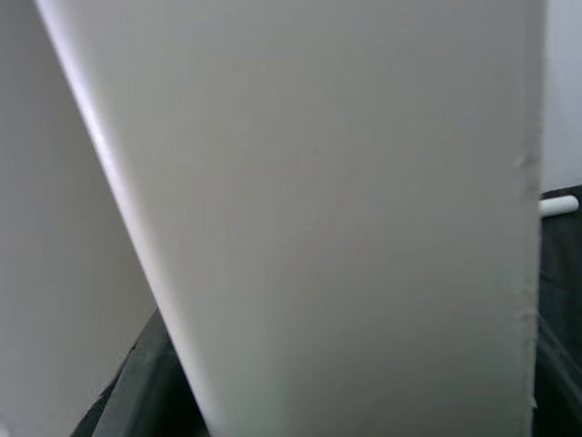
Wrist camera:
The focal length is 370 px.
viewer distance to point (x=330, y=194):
5.0 cm
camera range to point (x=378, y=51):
4.4 cm
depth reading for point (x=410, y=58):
4.4 cm
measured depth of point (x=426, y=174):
5.0 cm
